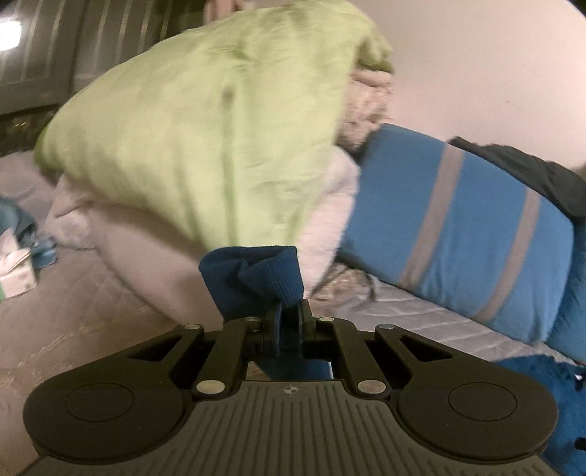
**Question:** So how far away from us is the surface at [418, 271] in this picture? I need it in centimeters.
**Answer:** 49.7

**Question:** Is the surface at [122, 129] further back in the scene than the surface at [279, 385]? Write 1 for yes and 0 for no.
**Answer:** 1

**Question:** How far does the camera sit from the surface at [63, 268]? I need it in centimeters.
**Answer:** 42.0

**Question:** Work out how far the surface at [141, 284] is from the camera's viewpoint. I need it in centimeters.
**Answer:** 35.6

